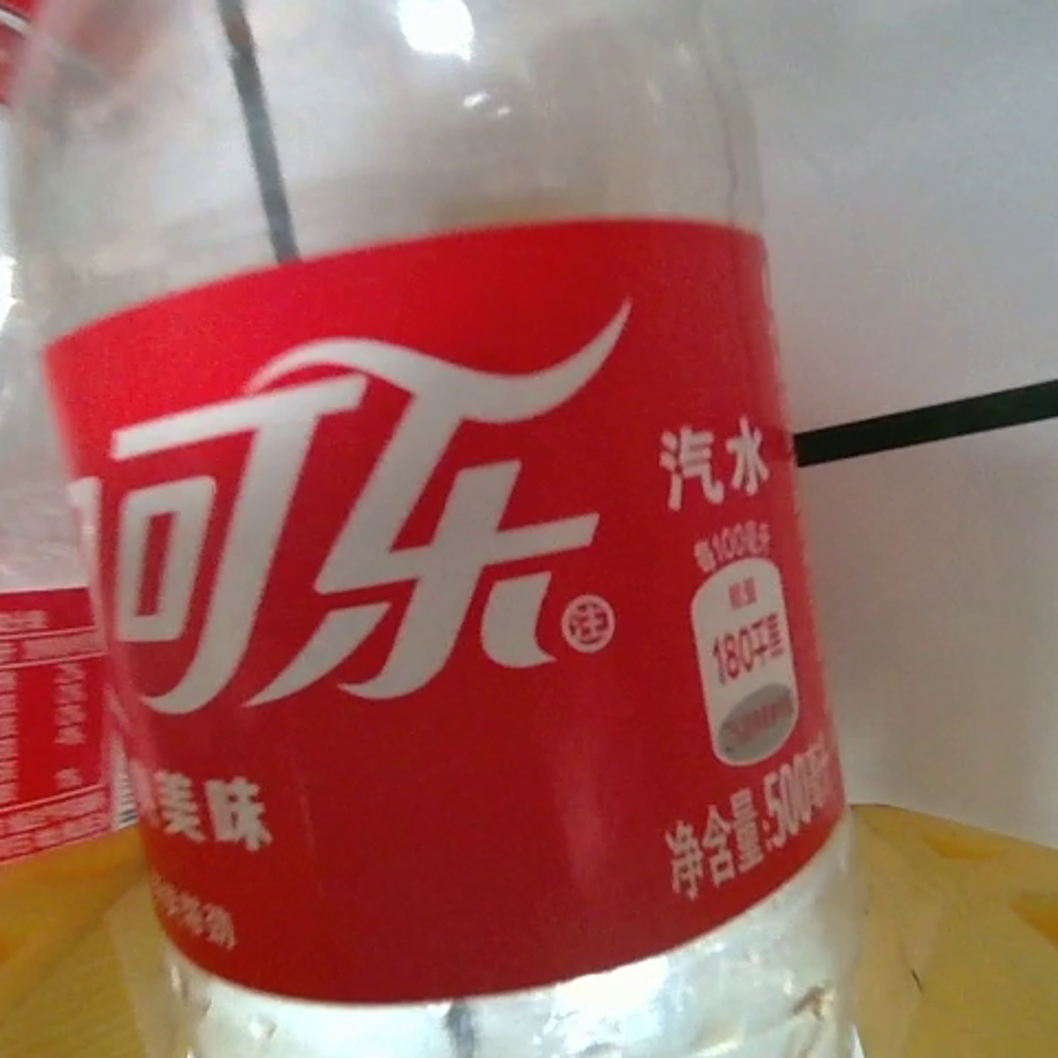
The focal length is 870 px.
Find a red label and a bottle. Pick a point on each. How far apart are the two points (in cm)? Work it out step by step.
Red label: at (437, 508), depth ≈ 5.8 cm
Bottle: at (397, 276), depth ≈ 5.7 cm
Gap in the image plane ≈ 1.5 cm
Depth gap = 5.8 - 5.7 = 0.1 cm
Distance = √(gap in the image plane² + depth gap²) = √(1.5² + 0.1²) = 1.5 cm
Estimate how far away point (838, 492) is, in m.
0.099
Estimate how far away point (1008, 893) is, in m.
0.069
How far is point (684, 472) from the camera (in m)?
0.062
